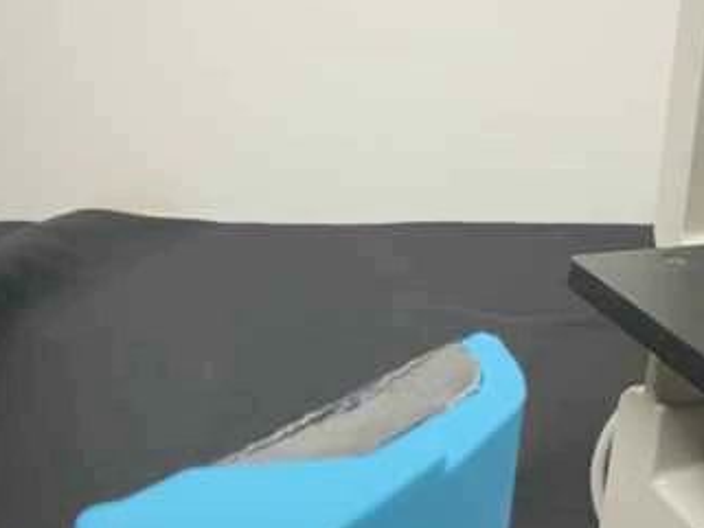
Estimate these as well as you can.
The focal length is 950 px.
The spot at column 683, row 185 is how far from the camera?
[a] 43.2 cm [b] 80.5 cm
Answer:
[a]
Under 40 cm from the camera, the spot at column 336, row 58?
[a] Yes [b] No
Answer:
[b]
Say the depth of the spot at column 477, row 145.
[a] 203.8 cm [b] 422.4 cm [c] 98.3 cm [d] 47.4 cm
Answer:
[c]
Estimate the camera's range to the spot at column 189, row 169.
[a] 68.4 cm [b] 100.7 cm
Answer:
[b]
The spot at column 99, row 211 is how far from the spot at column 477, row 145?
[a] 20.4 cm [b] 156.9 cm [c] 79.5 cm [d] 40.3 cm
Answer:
[d]
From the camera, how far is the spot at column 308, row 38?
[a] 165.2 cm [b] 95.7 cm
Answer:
[b]
